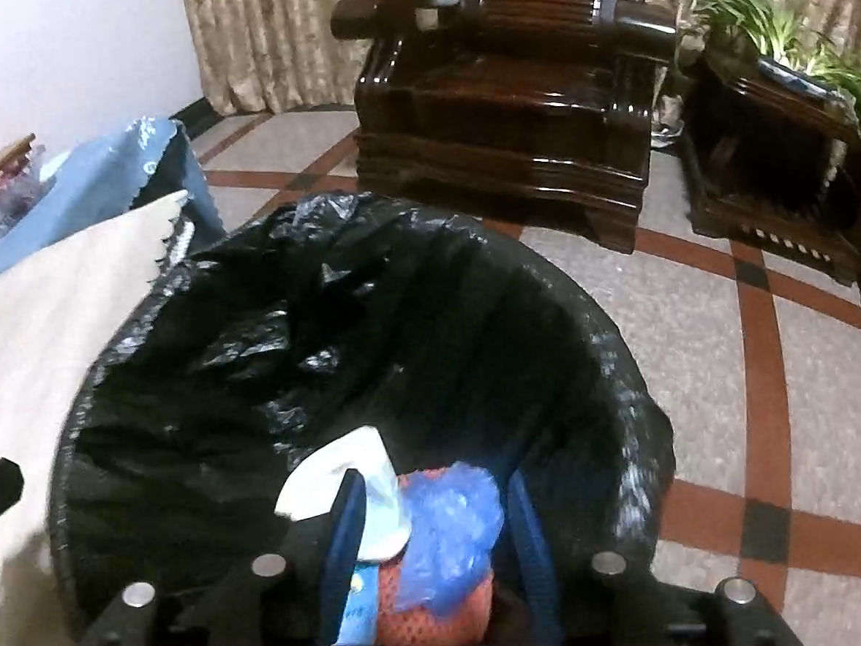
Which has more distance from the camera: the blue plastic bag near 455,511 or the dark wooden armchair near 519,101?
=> dark wooden armchair
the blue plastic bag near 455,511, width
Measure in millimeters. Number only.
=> 51
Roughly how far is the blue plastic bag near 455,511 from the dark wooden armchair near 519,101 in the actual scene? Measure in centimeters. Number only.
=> 95.2
